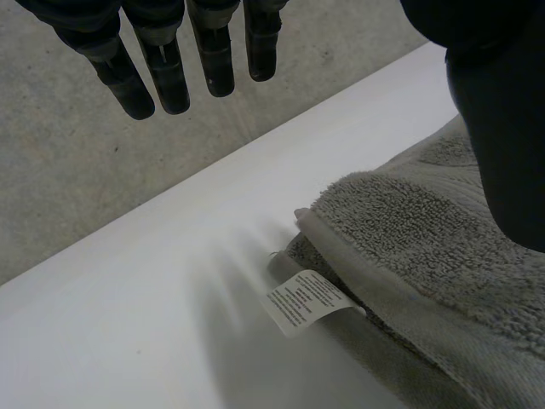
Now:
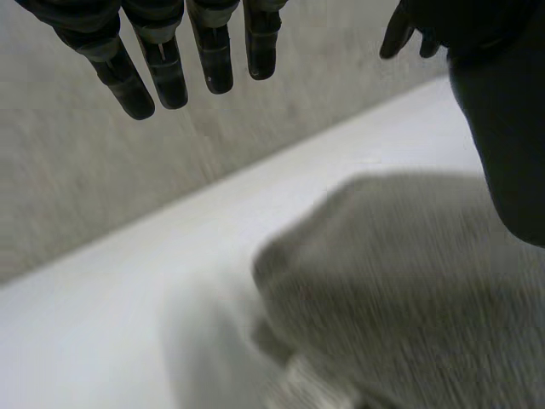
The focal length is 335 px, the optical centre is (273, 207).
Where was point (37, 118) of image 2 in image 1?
[71, 82]
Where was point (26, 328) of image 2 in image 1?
[83, 286]
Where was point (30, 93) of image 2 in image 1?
[61, 56]
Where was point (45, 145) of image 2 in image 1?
[81, 110]
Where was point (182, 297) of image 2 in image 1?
[233, 249]
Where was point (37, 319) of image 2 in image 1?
[92, 278]
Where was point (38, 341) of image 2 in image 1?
[95, 297]
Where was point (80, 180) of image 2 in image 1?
[118, 144]
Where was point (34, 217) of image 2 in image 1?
[78, 184]
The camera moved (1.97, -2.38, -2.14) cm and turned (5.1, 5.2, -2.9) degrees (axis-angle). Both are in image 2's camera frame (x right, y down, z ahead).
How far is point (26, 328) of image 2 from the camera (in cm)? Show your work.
Same point in image 1: (83, 286)
Lens distortion: small
Corrected for the turn = (83, 286) rotated by (-5.1, -5.2, 2.9) degrees = (30, 313)
Shift in y = 313 - 328 = -15 px
Pixels from centre = 313 - 207 = 106 px
Depth = (focal length * move down - pixels from centre * move ahead) / shift = (335 * (-2.38) - 106 * (-2.14)) / (-15) = (-797.3 - (-226.84)) / (-15) = -570.46 / (-15) = 38.0 cm
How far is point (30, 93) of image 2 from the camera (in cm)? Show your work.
Same point in image 1: (61, 56)
Lens distortion: small
Corrected for the turn = (61, 56) rotated by (-5.1, -5.2, 2.9) degrees = (33, 71)
Shift in y = 71 - 93 = -22 px
Pixels from centre = 71 - 207 = -136 px
Depth = (focal length * move down - pixels from centre * move ahead) / shift = (335 * (-2.38) - (-136) * (-2.14)) / (-22) = (-797.3 - 291.04) / (-22) = -1088.34 / (-22) = 49.5 cm
